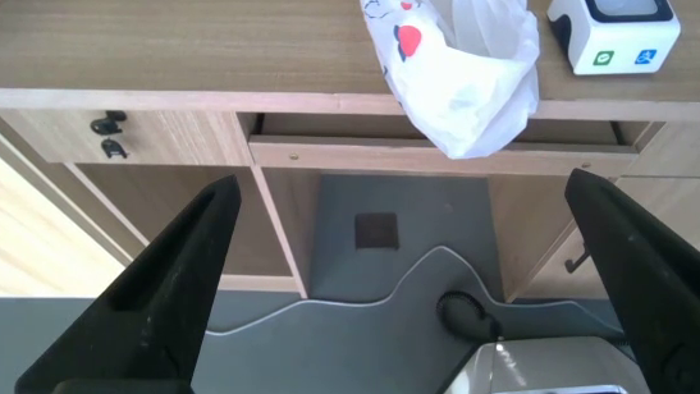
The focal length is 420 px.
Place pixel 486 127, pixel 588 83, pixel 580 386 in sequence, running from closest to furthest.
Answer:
pixel 486 127
pixel 588 83
pixel 580 386

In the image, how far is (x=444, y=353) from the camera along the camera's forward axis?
95.2cm

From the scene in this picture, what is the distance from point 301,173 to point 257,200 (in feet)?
0.663

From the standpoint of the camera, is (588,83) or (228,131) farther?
(228,131)

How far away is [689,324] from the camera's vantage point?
0.078 meters

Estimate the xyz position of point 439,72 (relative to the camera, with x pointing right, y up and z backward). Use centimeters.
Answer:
(7.1, 9.9, -33.7)

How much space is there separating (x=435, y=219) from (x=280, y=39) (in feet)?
2.509

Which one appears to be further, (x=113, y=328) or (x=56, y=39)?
(x=56, y=39)

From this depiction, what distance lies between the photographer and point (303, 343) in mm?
979

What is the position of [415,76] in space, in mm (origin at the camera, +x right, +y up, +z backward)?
(54, 100, -352)

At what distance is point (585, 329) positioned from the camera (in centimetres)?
98.1

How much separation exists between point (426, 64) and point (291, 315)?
31.93 inches

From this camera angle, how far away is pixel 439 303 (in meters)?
1.010

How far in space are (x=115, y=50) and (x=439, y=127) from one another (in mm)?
380

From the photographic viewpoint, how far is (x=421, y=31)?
13.23 inches

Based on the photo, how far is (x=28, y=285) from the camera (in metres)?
0.963

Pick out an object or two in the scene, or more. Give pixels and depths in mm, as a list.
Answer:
- shopping bag [457, 62]: 328 mm
- scanner [612, 18]: 416 mm
- shallow drawer [335, 140]: 536 mm

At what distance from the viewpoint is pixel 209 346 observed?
38.88 inches
